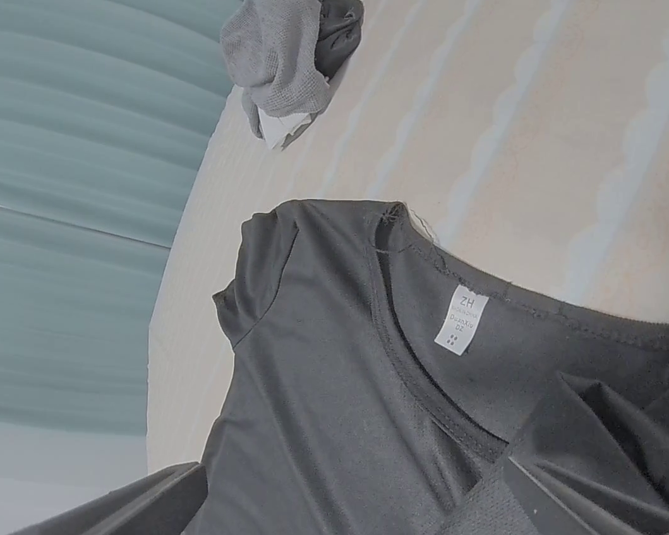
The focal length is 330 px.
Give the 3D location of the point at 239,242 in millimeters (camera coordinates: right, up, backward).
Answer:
(-141, 38, -477)

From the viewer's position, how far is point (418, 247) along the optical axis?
0.605ft

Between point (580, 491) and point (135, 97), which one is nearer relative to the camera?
point (580, 491)

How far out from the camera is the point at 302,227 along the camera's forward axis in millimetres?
287

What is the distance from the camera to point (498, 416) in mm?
122

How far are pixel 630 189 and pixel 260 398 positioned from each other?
31.1cm

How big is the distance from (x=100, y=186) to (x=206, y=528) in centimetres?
149.4

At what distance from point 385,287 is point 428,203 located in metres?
0.057

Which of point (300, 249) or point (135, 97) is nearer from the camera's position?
point (300, 249)

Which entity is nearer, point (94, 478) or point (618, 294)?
point (618, 294)

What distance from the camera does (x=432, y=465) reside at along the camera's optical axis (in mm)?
136

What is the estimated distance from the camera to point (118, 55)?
108.1 centimetres

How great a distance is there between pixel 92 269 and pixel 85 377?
0.821m

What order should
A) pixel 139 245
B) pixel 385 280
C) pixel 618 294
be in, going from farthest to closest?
pixel 139 245
pixel 385 280
pixel 618 294

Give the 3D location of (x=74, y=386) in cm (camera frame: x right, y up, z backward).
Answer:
(-171.9, -73.3, -171.3)

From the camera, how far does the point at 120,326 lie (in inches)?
65.75

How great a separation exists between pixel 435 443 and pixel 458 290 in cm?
7.6

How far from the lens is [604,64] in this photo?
114 mm

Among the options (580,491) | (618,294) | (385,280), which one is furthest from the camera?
(385,280)

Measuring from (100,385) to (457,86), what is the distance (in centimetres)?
245.7

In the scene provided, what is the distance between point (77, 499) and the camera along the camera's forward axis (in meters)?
1.433

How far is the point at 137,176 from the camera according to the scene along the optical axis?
1.353m

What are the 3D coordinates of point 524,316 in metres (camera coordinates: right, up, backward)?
(0.081, -0.019, -0.125)
